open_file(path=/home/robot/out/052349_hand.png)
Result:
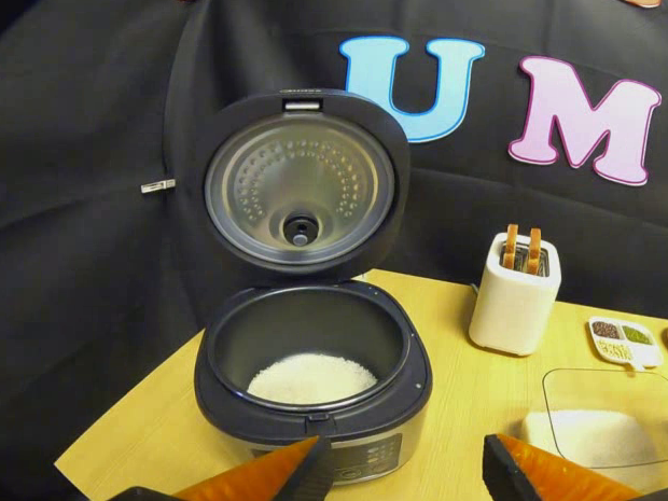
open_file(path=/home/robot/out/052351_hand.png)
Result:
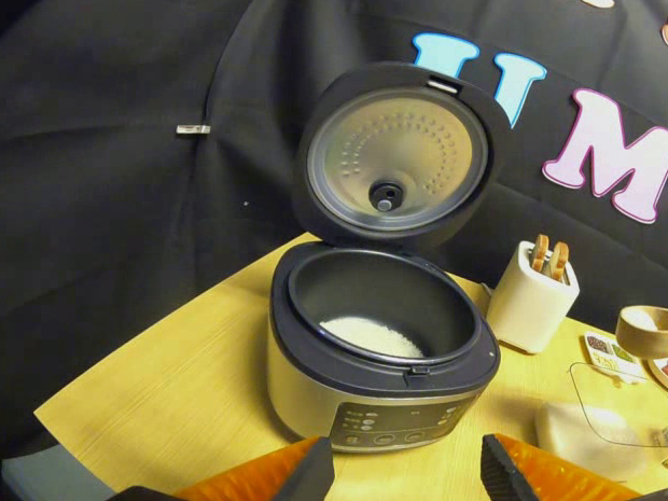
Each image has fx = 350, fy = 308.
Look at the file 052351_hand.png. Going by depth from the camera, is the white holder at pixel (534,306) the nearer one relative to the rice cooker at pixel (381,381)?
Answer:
no
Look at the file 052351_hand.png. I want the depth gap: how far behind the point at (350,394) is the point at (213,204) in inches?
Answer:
roughly 27.4 inches
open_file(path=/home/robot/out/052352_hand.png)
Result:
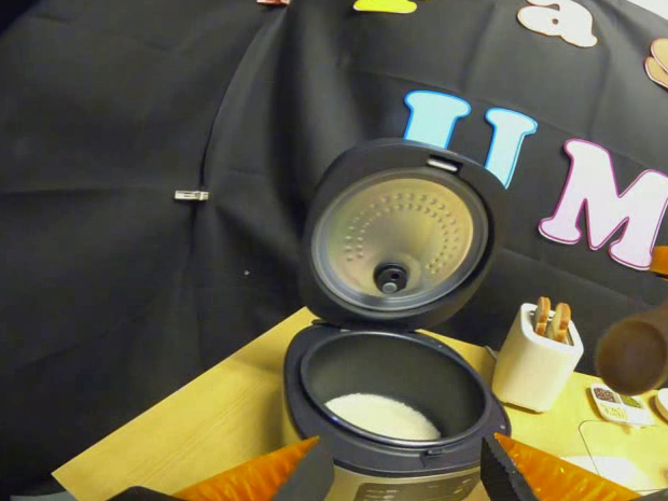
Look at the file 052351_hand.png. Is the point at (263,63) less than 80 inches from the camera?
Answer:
yes
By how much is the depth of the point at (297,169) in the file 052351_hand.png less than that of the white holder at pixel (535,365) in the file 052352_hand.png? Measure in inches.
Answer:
4.0 inches
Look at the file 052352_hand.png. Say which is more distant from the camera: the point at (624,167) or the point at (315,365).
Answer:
the point at (624,167)
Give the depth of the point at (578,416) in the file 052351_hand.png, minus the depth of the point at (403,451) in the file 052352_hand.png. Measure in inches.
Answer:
4.2 inches
